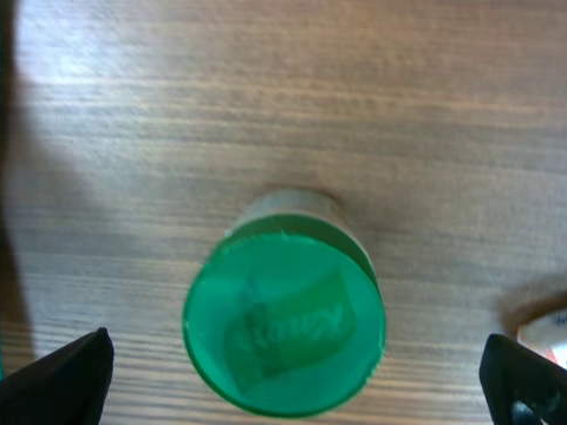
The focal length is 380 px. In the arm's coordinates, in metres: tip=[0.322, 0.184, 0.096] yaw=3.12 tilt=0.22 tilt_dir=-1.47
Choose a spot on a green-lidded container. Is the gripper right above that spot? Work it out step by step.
Green-lidded container: pixel (285, 322)
Where the gripper would land: (297, 320)
Gap right in the picture ≈ -0.003 m
Gap up in the picture ≈ -0.001 m
Picture right, in the arm's axes = (cos(yaw), sin(yaw)) = (cos(3.12), sin(3.12)) = (-1.000, 0.022)
Picture up, in the arm's axes = (-sin(yaw), cos(yaw)) = (-0.022, -1.000)
Move = gap right · picture right + gap up · picture up = -0.003 · (-1.000, 0.022) + (-0.001) · (-0.022, -1.000) = (0.003, 0.001) m
New position = tip + move = (0.322, 0.184) + (0.003, 0.001) = (0.325, 0.185) m
Length of the move = √(0.003² + 0.001²) = 0.003 m
Lined up (within 0.02 m)? 0.003 < 0.02, so yes
